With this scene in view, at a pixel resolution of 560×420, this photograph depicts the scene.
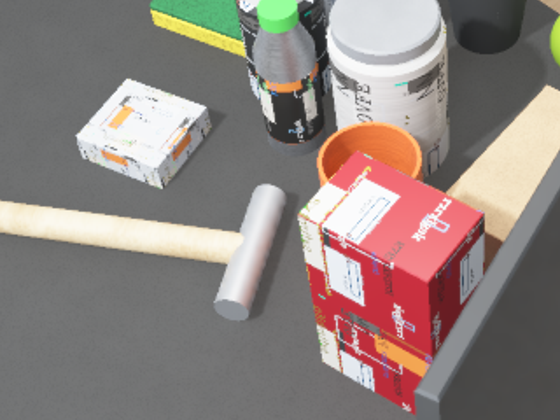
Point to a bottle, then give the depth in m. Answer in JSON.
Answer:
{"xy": [287, 77], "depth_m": 0.977}

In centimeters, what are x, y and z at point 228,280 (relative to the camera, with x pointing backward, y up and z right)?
(-94.3, -5.2, -3.8)

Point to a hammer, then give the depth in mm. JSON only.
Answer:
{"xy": [125, 235], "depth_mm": 986}

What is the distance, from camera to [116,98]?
107.4 centimetres

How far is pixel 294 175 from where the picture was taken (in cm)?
103.4

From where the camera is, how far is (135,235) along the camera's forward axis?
38.73 inches

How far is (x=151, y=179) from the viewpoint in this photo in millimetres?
1038

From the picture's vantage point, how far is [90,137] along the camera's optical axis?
1049 mm

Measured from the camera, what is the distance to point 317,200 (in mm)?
793

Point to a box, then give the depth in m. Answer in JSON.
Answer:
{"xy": [387, 272], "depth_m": 0.766}

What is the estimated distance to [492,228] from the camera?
2.992 ft

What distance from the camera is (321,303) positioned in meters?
0.854
